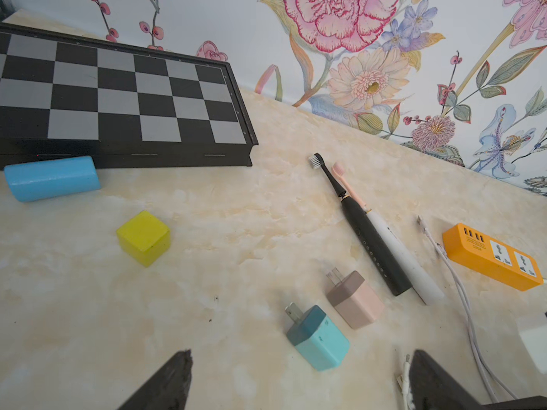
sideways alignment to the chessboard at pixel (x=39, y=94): 24.5 cm left
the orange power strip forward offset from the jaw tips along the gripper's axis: 25.8 cm
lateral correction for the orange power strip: right
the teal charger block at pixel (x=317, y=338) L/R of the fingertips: right
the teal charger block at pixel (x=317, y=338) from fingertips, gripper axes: 1.3 cm right, 9.1 cm down, 8.8 cm forward
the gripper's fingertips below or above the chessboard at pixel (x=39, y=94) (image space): below
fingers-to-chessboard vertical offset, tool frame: 7.6 cm up
